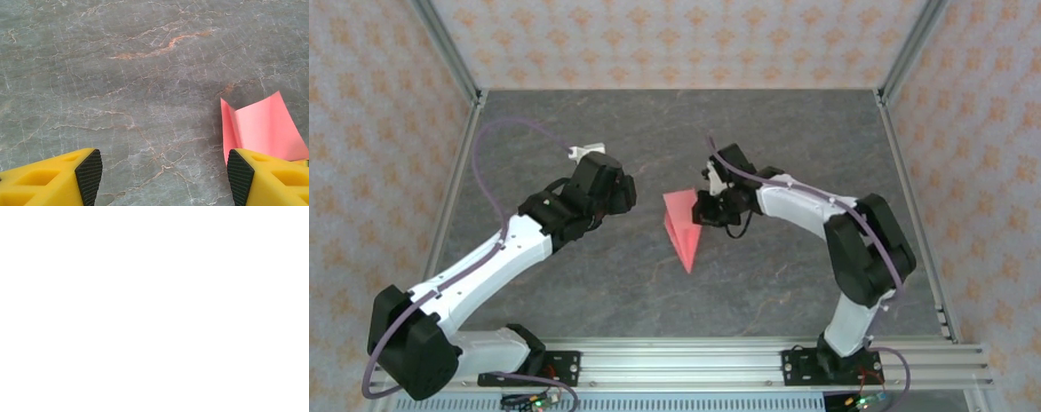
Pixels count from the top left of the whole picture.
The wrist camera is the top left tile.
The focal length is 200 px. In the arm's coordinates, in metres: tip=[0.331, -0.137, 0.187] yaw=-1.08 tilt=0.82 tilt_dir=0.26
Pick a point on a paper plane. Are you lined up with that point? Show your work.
Paper plane: at (262, 129)
Where the gripper would land, going straight down: (133, 156)
Offset right in the image ≈ 0.178 m
Offset up in the image ≈ 0.033 m
Image right, in the arm's axes = (cos(yaw), sin(yaw)) = (cos(-1.08), sin(-1.08)) = (0.471, -0.882)
Image up, in the arm's axes = (-sin(yaw), cos(yaw)) = (0.882, 0.471)
Move = offset right × image right + offset up × image up = 0.178 × (0.471, -0.882) + 0.033 × (0.882, 0.471) = (0.113, -0.141) m
Goal = tip + move = (0.331, -0.137) + (0.113, -0.141) = (0.444, -0.278) m
Length of the move = √(0.113² + (-0.141)²) = 0.181 m
Lined up (within 0.02 m)? 0.181 ≥ 0.02, so no
